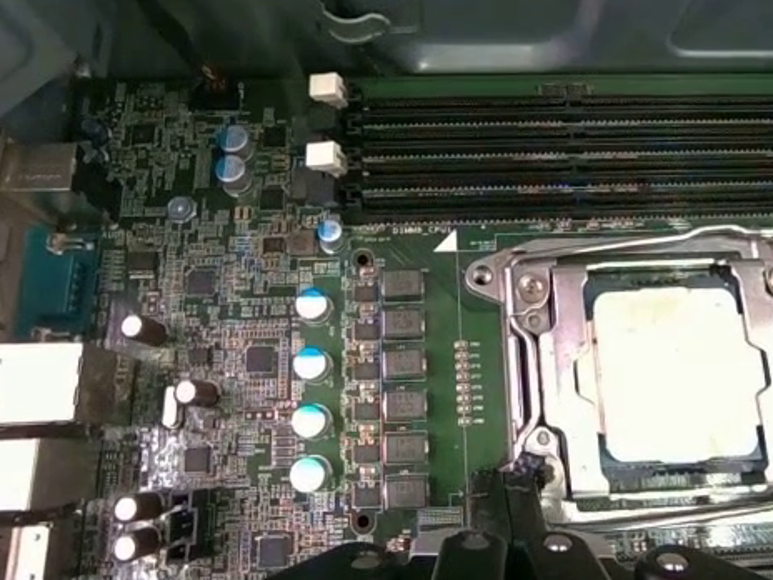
How far is the metal-framed motherboard socket from me, looking through this camera, in cm?
=> 17.1 cm
How far is the cpu from me, looking through this camera, in cm?
=> 17.0 cm
Looking at the picture, what's the actual width of the cpu, in cm?
=> 4.5 cm
